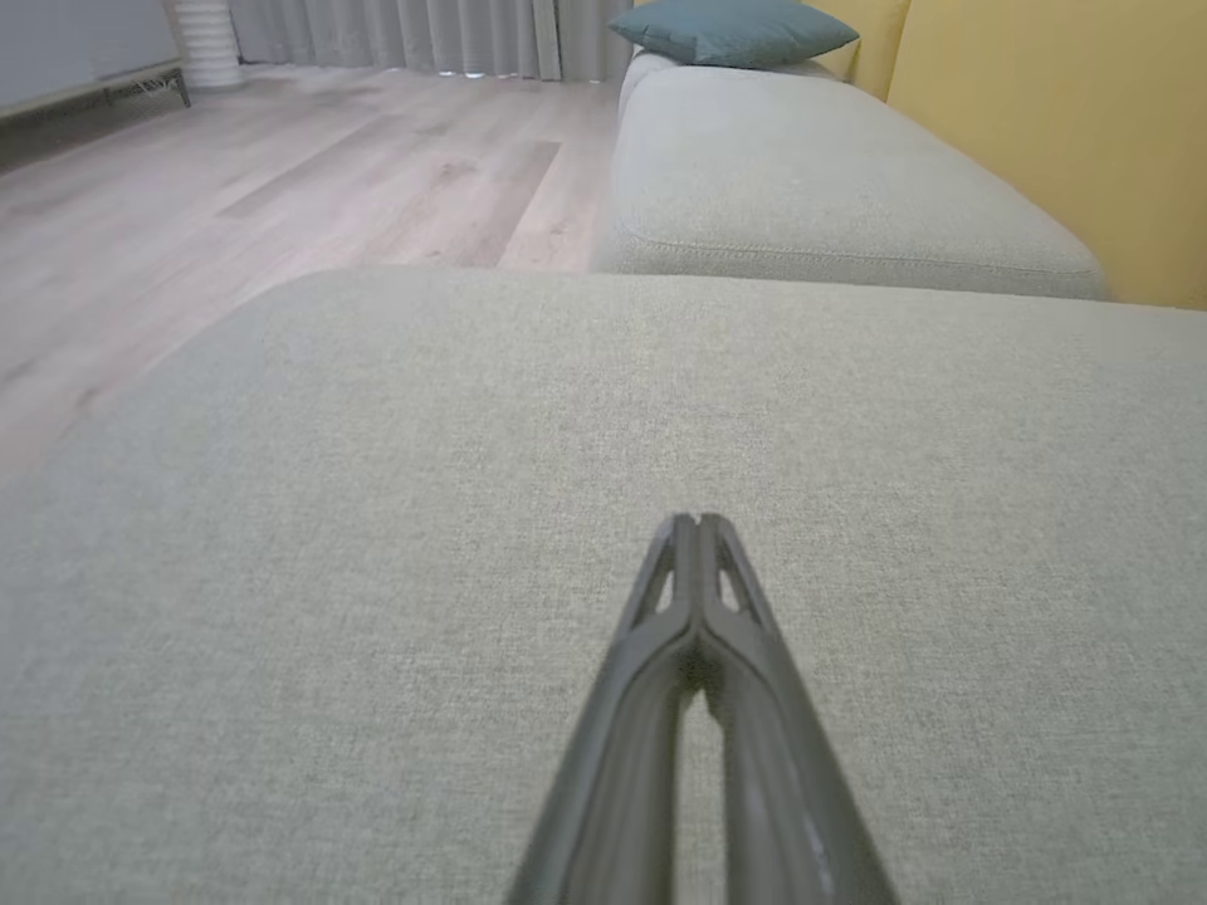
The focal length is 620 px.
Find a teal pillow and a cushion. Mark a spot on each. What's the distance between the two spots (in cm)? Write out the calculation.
Teal pillow: pixel (707, 33), depth ≈ 140.9 cm
Cushion: pixel (778, 180), depth ≈ 67.9 cm
Offset in the image plane ≈ 71.2 cm
Depth offset = 140.9 - 67.9 = 73.0 cm
Straight-line distance = √(offset in the image plane² + depth offset²) = √(71.2² + 73.0²) = 102.0 cm
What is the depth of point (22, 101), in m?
1.612
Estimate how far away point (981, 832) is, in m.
0.170
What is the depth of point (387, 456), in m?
0.263
